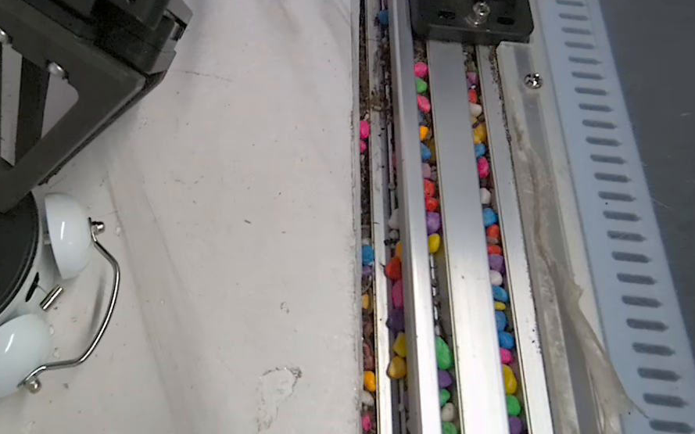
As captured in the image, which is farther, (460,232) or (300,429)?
(460,232)

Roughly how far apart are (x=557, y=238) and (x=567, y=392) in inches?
2.98

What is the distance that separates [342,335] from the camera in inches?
10.00

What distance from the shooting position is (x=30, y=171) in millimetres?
174

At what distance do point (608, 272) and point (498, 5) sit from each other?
165 millimetres

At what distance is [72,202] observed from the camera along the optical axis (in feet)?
0.682

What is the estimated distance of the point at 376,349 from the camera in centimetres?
26.9

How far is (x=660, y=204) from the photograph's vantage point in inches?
13.24

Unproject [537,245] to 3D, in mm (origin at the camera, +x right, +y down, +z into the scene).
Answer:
(91, 15, 305)

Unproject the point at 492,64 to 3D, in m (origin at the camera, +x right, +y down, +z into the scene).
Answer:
(0.081, -0.085, 0.360)

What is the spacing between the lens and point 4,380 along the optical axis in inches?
6.91

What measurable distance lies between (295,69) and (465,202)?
0.119 metres

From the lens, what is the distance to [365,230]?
0.976 ft

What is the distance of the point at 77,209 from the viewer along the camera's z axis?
210mm

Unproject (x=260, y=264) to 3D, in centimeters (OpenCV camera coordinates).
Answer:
(-4.4, 2.2, 25.8)

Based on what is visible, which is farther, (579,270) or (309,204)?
(579,270)

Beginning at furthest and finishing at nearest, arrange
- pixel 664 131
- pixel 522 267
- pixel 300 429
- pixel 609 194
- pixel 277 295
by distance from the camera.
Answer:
1. pixel 664 131
2. pixel 609 194
3. pixel 522 267
4. pixel 277 295
5. pixel 300 429

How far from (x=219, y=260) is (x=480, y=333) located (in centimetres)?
13.0

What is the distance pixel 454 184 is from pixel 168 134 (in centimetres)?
15.8

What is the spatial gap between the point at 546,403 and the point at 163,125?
8.93 inches

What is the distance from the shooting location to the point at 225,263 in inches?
9.96

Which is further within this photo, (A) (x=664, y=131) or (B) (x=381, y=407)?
(A) (x=664, y=131)

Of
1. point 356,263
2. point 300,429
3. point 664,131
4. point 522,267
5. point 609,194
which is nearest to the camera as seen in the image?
point 300,429
